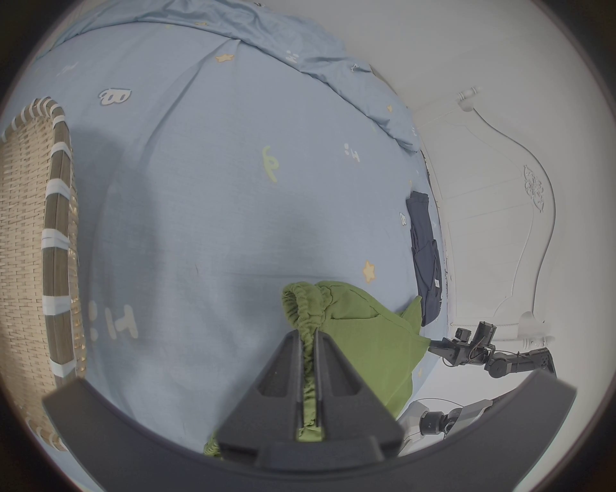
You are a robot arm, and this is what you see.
Distance from the surface at [440, 293] to the surface at [374, 148]?
(a) 565 mm (b) 330 mm
(a) 565 mm
depth from camera for the surface at [186, 161]
(a) 132 mm (b) 270 mm (c) 554 mm
(a) 132 mm
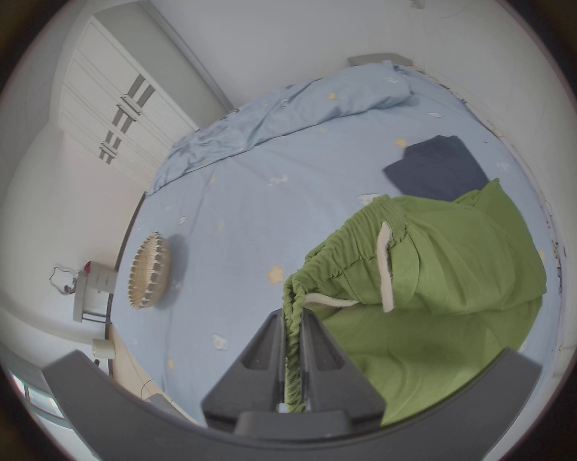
Distance from the surface at [298, 188] to the surface at [287, 168]?
(a) 9 mm (b) 40 mm (c) 86 mm (d) 19 mm
(c) 86 mm
depth from camera for the surface at [233, 314]
(a) 609 mm (b) 293 mm
(b) 293 mm
